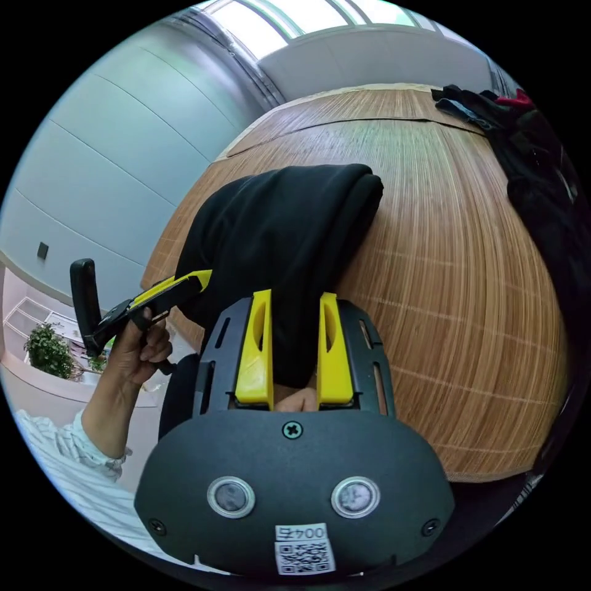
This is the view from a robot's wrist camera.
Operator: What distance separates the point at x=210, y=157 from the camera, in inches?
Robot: 54.4
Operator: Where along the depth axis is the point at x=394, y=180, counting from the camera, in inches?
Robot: 11.0
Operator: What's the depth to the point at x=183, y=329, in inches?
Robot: 16.6
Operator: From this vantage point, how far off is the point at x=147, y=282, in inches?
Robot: 28.7
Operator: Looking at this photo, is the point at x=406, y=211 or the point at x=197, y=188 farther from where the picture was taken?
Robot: point at x=197, y=188
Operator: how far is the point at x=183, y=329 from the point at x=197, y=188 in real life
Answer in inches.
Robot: 37.2
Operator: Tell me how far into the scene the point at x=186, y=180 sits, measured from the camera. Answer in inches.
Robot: 51.4
